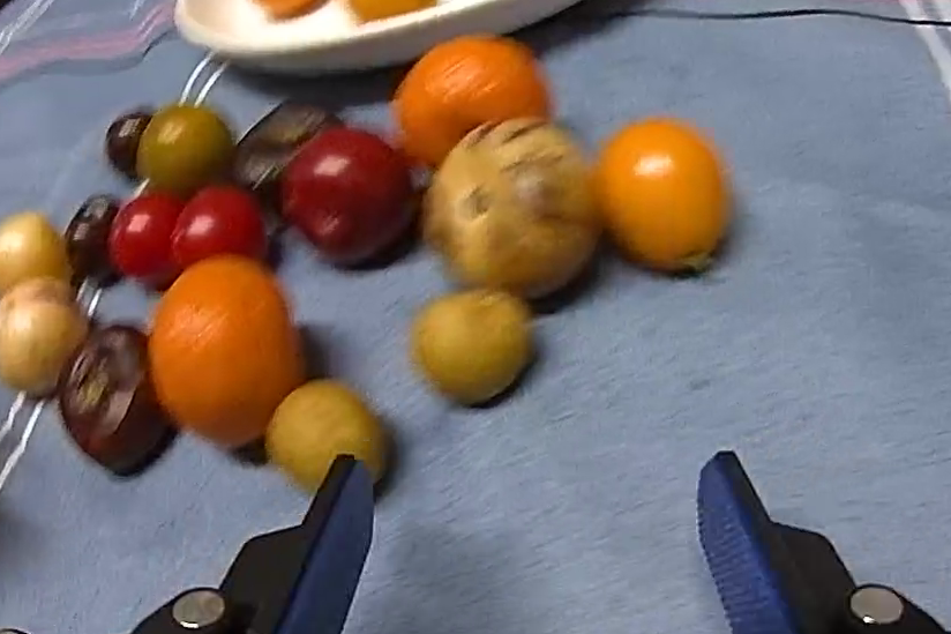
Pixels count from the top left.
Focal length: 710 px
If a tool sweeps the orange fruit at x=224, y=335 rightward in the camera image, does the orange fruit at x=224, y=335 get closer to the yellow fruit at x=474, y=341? Yes
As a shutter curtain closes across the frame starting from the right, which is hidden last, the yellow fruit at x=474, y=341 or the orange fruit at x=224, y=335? The orange fruit
